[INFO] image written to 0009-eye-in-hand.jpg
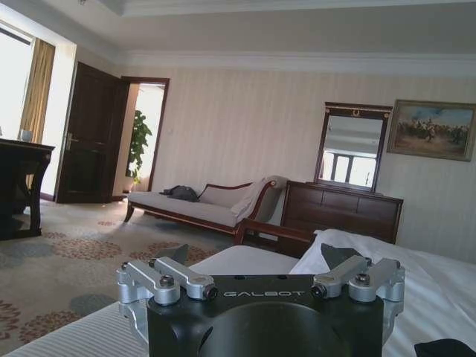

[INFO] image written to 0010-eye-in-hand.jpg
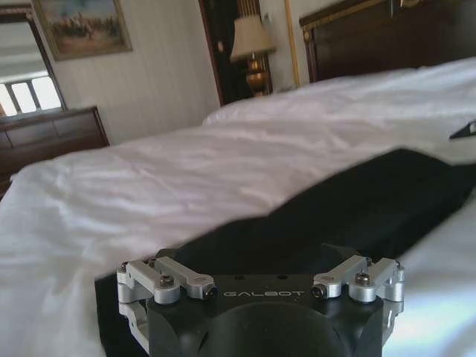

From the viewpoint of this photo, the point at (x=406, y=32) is 5.6 ft away.
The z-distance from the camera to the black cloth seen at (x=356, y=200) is 1.3 ft.
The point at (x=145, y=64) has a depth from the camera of 11.3 ft.
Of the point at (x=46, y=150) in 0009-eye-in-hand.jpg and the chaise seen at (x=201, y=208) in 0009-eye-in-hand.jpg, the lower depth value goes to the point at (x=46, y=150) in 0009-eye-in-hand.jpg.
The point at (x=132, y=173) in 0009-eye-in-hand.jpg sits 17.8 ft from the camera.
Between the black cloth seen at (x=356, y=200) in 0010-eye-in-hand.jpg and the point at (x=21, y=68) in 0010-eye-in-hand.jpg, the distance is 11.6 ft.
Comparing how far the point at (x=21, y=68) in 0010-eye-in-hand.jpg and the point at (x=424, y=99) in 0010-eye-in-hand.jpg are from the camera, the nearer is the point at (x=424, y=99) in 0010-eye-in-hand.jpg.
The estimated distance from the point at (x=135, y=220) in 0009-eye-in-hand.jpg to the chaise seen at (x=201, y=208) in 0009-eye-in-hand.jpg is 3.6 ft.
